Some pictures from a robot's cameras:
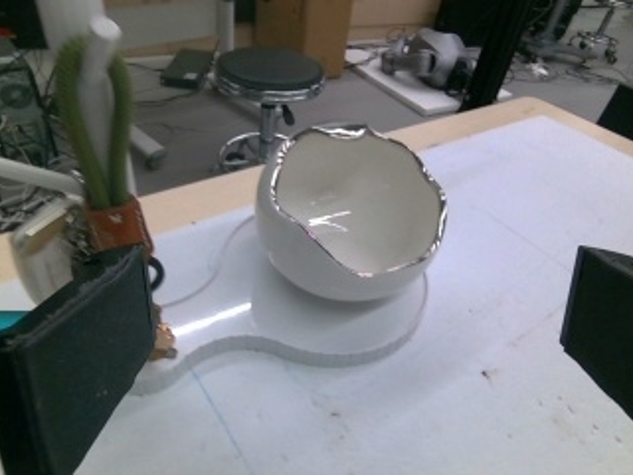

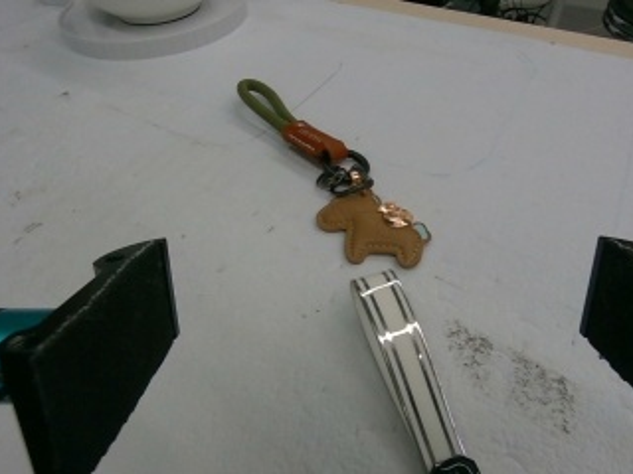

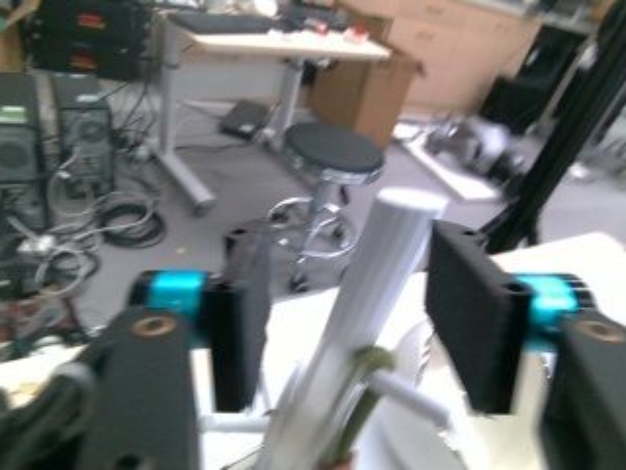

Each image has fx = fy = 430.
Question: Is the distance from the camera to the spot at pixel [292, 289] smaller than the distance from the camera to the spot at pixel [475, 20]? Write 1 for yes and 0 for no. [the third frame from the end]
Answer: 1

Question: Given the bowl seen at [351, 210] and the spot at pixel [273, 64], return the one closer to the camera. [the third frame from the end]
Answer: the bowl seen at [351, 210]

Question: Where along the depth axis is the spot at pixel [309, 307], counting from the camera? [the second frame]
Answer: The camera is 7.3 in from the spot at pixel [309, 307].

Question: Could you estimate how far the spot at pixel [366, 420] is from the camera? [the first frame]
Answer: Maybe 10.6 in.

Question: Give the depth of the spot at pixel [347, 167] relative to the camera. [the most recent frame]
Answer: Estimated at 46.9 in.

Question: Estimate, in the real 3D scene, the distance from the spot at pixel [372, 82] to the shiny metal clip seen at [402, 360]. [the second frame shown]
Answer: The distance is about 8.8 in.

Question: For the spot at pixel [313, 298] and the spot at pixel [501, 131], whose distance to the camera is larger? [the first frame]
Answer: The spot at pixel [501, 131].

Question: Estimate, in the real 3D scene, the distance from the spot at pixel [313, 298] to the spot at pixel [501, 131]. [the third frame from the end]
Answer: It's about 17.7 in.

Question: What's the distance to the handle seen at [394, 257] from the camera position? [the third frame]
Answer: Looks like 5.1 in.

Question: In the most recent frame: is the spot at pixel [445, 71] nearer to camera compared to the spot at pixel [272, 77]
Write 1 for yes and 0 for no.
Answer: 0

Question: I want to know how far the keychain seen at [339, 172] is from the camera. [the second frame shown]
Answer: Around 9.2 in.

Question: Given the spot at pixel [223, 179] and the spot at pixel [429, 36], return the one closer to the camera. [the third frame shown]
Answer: The spot at pixel [223, 179], it seems.

